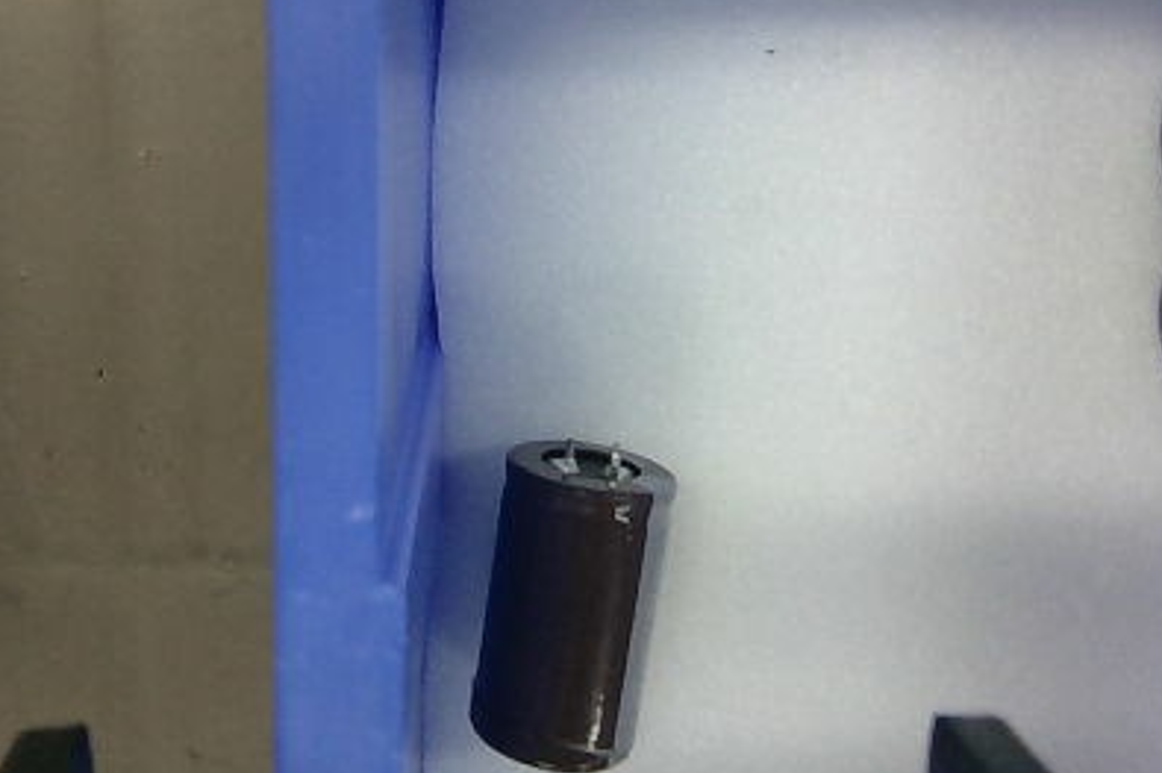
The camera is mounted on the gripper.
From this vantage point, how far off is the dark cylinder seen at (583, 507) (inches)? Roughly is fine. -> Its depth is about 9 inches.
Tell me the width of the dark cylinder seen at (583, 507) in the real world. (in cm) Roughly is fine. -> Roughly 3 centimeters.
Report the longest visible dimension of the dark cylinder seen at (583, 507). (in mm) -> Best guess, 55 millimeters.
